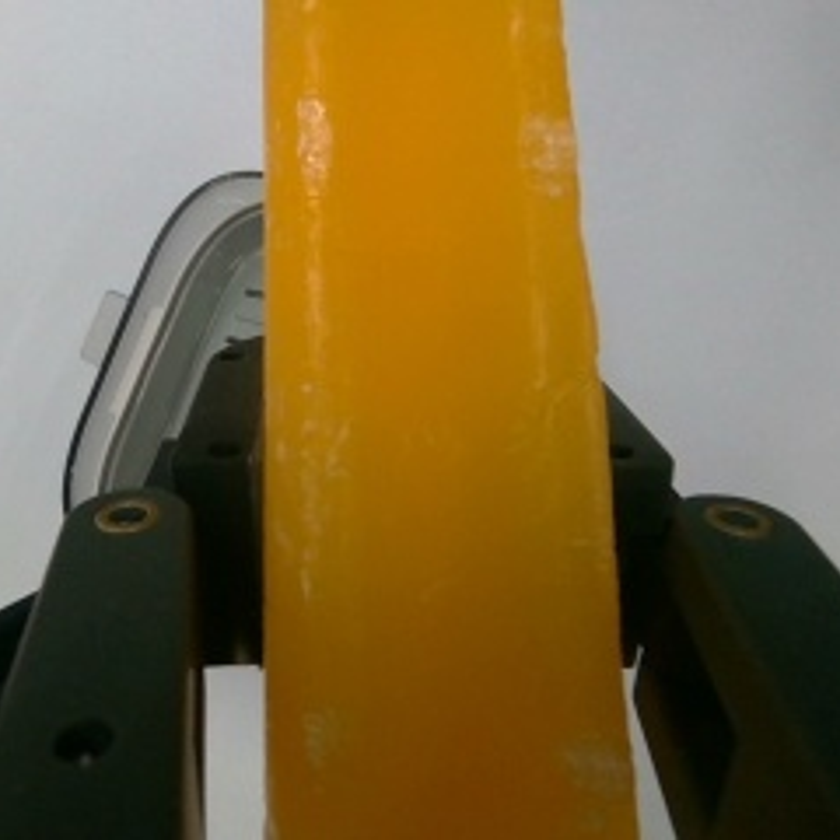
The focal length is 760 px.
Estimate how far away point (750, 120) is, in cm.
25.9
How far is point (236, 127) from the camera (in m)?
0.28
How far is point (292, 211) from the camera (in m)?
0.08
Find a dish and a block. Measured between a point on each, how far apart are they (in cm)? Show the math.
Dish: at (124, 351), depth: about 20.4 cm
Block: at (435, 439), depth: about 7.3 cm
Difference across the image: about 6.9 cm
Depth difference = 20.4 - 7.3 = 13.1 cm
Distance = sqrt(difference across the image^2 + depth difference^2) = sqrt(6.9^2 + 13.1^2) = 14.8 cm
